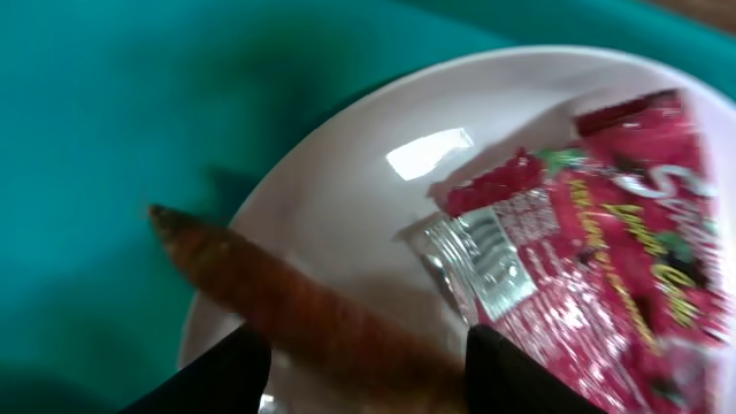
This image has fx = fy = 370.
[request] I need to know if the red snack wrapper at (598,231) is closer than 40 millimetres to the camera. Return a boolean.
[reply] False
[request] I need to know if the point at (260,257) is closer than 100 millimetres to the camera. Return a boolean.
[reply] True
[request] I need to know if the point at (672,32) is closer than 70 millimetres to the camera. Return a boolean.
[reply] False
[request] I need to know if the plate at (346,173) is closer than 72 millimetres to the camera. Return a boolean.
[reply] False
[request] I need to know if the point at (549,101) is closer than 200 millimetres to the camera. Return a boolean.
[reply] True
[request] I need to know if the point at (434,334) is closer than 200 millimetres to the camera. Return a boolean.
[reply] True
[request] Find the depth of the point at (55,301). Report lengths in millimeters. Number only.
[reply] 108
